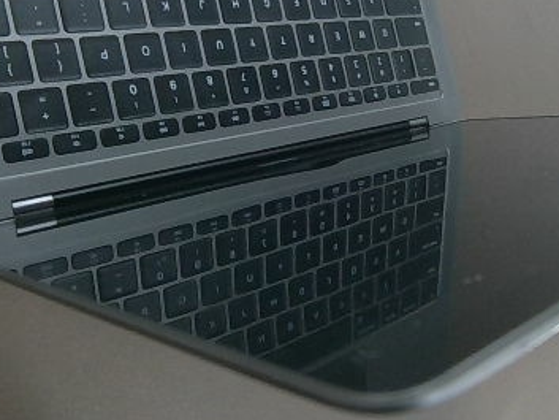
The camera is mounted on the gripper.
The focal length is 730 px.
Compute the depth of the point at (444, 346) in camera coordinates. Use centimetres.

10.8 cm

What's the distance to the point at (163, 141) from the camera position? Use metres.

0.306 m

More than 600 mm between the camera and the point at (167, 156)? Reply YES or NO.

NO

